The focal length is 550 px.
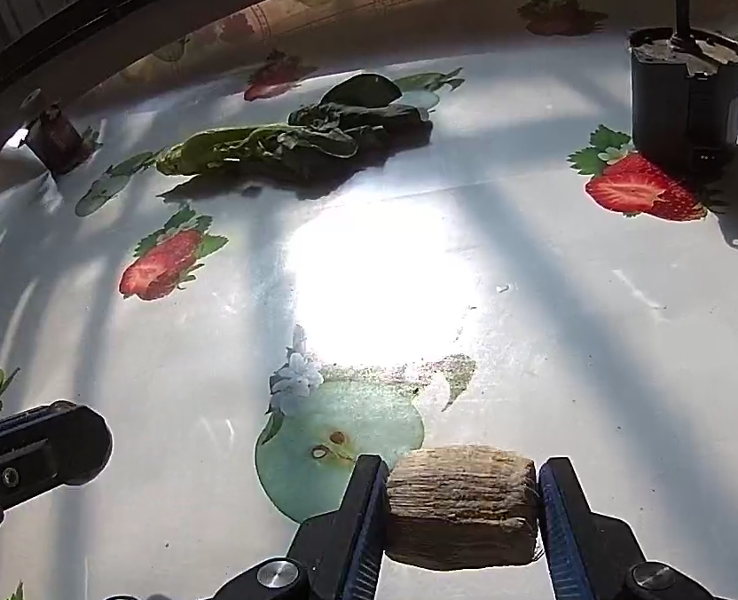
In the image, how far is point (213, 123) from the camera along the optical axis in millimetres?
448

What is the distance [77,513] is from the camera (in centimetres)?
18.8

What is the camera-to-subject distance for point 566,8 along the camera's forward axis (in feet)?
1.334

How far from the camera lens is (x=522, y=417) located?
0.162 m

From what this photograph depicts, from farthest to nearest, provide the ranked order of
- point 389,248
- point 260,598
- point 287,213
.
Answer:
1. point 287,213
2. point 389,248
3. point 260,598

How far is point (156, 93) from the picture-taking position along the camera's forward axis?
0.552 m

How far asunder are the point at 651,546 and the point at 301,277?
0.180 m

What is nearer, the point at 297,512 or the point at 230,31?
the point at 297,512

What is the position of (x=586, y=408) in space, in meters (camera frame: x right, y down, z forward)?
(0.067, 0.034, 0.156)

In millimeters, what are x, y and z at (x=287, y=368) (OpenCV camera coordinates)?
(-32, 26, 208)

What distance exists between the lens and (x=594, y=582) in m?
0.067

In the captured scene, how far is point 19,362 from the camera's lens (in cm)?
28.2

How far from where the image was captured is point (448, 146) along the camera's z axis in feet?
0.967

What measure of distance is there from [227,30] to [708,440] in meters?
0.557

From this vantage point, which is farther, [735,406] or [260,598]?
[735,406]

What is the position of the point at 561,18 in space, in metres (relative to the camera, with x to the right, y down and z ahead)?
(0.156, -0.246, 0.403)

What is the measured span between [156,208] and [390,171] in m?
0.174

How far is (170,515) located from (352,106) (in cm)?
25.5

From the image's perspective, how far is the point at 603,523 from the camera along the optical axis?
0.081 metres

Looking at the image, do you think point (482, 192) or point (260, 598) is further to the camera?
point (482, 192)

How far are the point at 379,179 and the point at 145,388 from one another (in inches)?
6.27

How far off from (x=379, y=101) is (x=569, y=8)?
0.220m

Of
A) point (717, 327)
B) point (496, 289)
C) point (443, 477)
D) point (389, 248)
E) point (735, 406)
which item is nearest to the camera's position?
point (443, 477)
